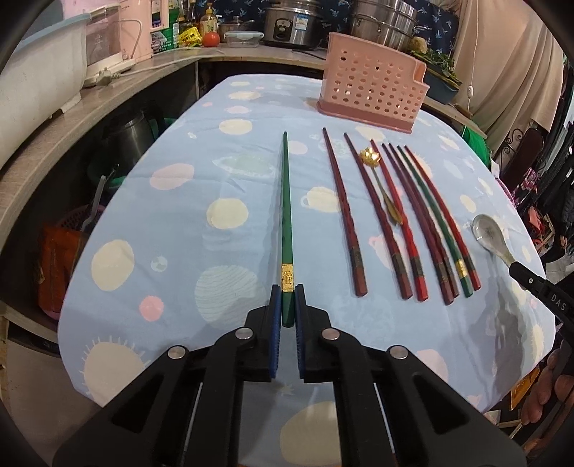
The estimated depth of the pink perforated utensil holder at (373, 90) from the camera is 28.4 centimeters.
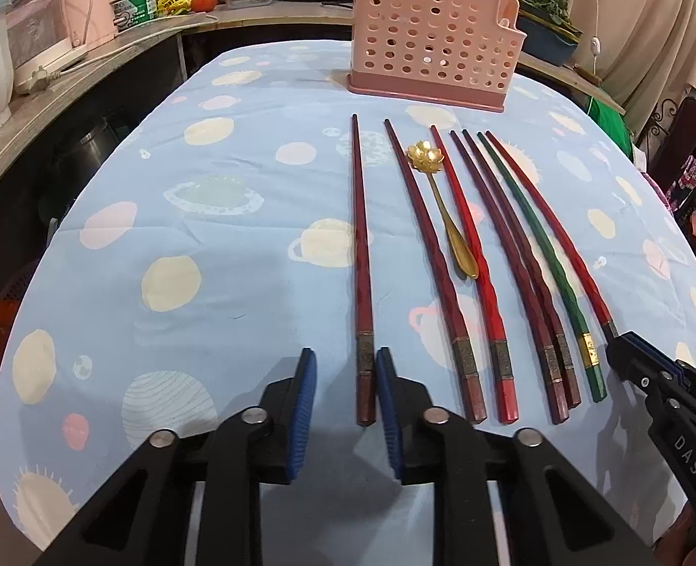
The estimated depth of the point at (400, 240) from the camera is 16.9 centimeters.
